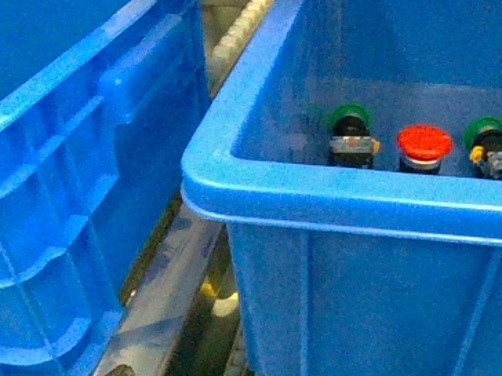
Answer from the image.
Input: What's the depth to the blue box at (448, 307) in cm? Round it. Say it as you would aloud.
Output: twenty-one centimetres
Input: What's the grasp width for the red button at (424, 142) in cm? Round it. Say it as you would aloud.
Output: four centimetres
